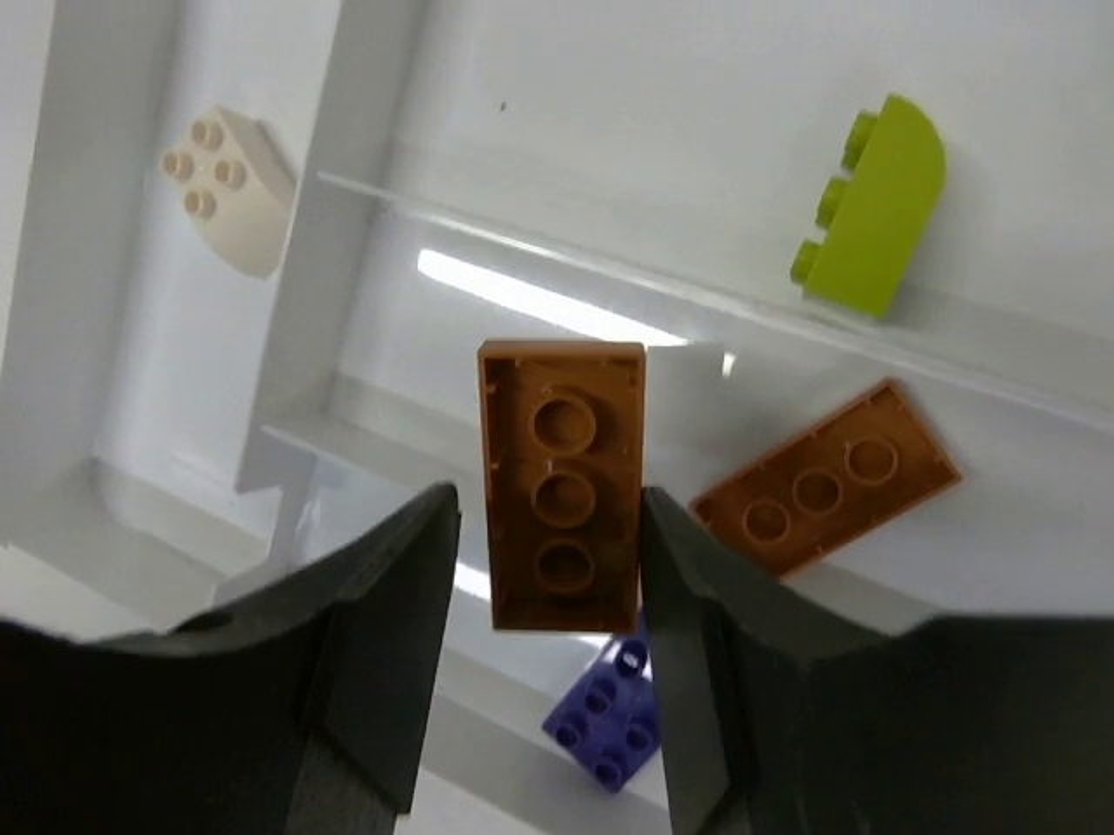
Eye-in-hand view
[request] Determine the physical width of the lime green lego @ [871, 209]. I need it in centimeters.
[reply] Approx. 2.4 centimeters.
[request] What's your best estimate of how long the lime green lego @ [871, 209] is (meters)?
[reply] Approx. 0.044 meters.
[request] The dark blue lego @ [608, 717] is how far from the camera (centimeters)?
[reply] Approx. 20.9 centimeters.
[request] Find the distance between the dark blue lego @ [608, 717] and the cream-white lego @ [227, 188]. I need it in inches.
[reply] Approx. 8.3 inches.
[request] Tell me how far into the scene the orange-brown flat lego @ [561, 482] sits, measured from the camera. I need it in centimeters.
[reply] Approx. 14.0 centimeters.
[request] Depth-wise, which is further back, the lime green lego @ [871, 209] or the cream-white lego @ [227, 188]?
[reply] The cream-white lego.
